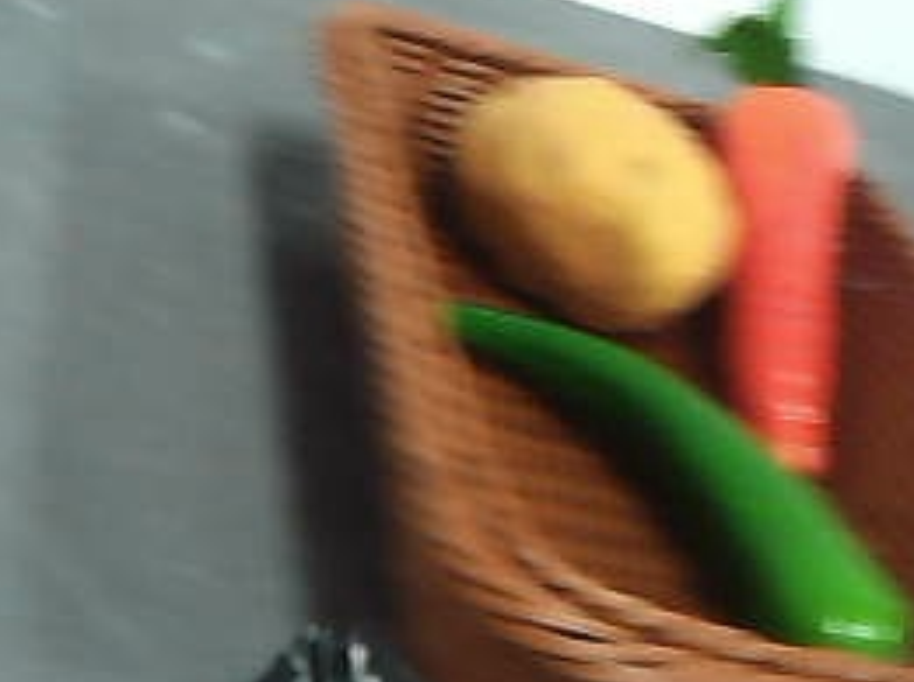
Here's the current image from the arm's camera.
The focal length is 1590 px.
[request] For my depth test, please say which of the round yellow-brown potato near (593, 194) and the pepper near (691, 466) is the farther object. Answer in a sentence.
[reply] Out of the round yellow-brown potato near (593, 194) and the pepper near (691, 466), the one further from the camera is the round yellow-brown potato.
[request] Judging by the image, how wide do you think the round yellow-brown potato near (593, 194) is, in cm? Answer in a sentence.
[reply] The real width of the round yellow-brown potato near (593, 194) is roughly 8.7 centimetres.
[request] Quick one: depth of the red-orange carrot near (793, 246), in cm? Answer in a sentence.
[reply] The estimated depth of the red-orange carrot near (793, 246) from the camera is 45.3 centimetres.
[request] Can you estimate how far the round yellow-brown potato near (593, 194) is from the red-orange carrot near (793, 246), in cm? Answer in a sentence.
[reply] From the red-orange carrot near (793, 246) to the round yellow-brown potato near (593, 194) it is 6.5 centimetres.
